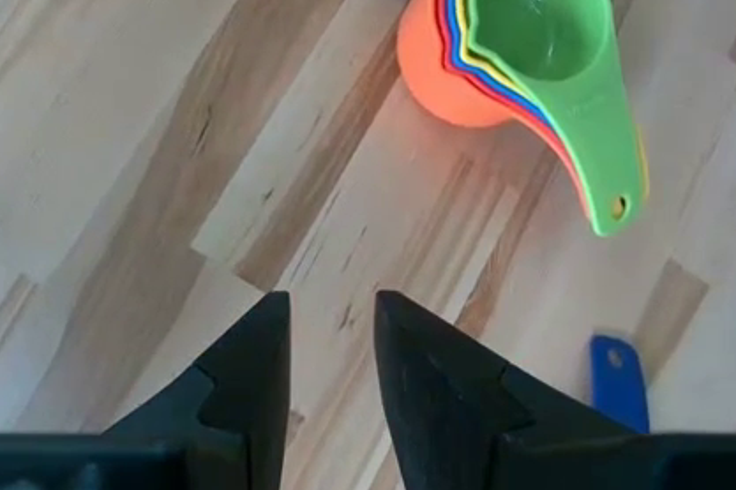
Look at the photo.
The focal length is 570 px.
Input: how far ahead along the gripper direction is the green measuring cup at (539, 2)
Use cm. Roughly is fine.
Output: approximately 18 centimetres
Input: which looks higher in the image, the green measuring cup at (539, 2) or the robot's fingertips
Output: the green measuring cup at (539, 2)
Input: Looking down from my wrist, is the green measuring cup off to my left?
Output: no
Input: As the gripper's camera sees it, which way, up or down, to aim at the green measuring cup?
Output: up
